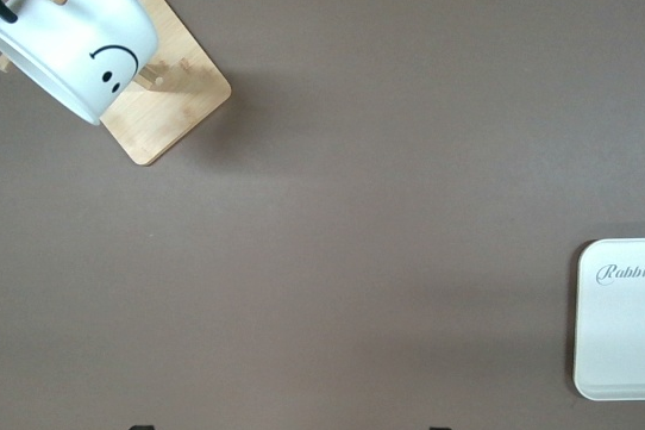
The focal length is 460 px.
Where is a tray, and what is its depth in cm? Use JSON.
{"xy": [639, 332], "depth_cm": 62.1}
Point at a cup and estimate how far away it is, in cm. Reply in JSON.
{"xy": [70, 47], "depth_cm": 31.6}
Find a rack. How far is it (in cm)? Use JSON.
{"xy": [169, 100], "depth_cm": 59.2}
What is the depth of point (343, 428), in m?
0.65
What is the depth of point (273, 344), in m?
0.64
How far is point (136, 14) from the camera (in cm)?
34.1
